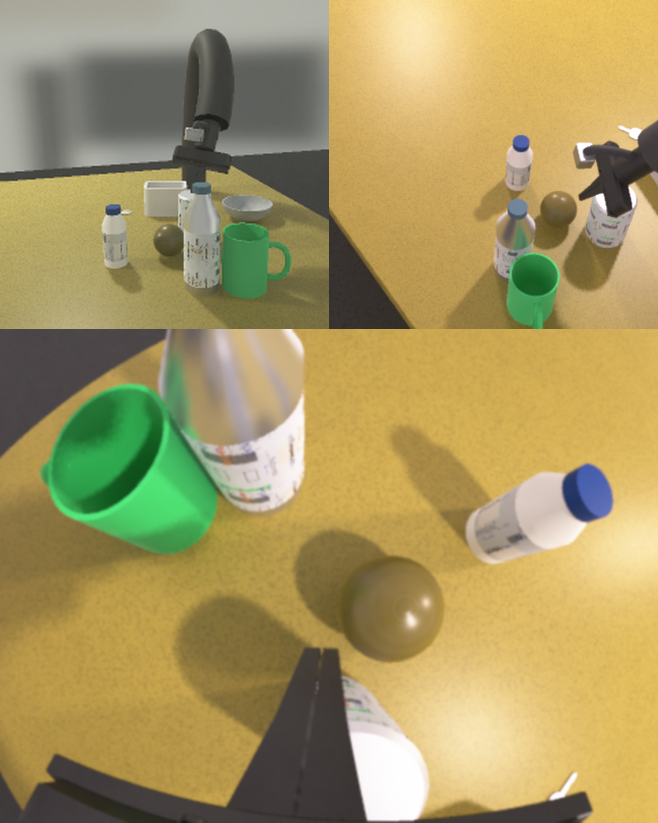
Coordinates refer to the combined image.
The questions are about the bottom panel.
From the camera, the spot at (321, 406) is more distant than the ball located at (391, 609) by 8.0 cm.
The extra depth of the spot at (653, 429) over the mug located at (120, 461) is 9.3 cm.
In terms of distance to the camera, between the spot at (587, 531) and the bottle located at (240, 410) the larger belongs to the spot at (587, 531).
As the crow flies, the mug located at (120, 461) to the ball located at (391, 609) is 20.7 cm.
The estimated depth of the spot at (478, 701) from the camera is 23.9 cm.
Checking the spot at (128, 452) against the spot at (628, 540), the farther from the camera turns out to be the spot at (628, 540).
The distance from the camera to the spot at (181, 605) is 23.2 cm.
